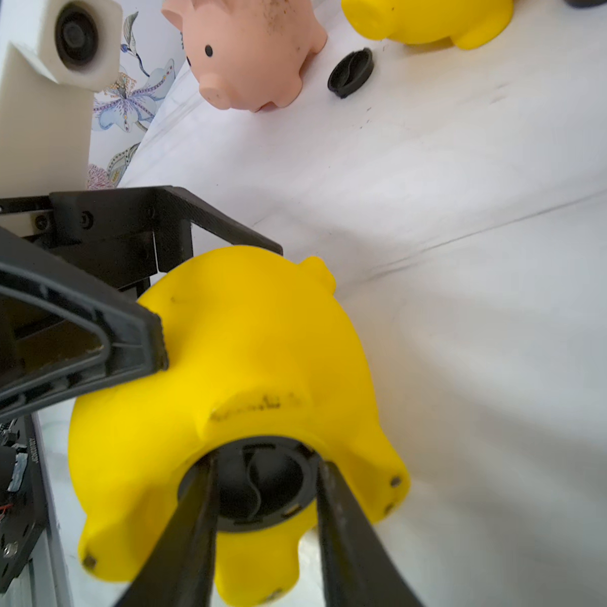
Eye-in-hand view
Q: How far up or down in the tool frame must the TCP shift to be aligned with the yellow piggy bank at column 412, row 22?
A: Up: 0.125m.
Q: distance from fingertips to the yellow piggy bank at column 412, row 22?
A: Roughly 0.210m.
